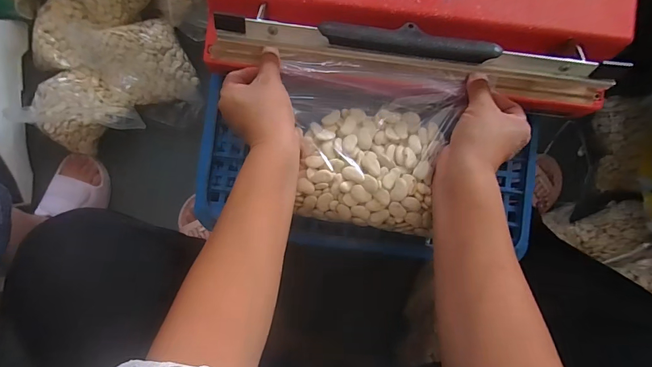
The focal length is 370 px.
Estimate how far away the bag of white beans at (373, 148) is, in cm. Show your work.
Edge pixels: (285, 86), (465, 86)
True size: about 19.4 cm
Apparent size = 465 - 285 = 180 px
Distance from the camera = focal length * true size / apparent size = 370 * 19.4 / 180 = 39.9 cm
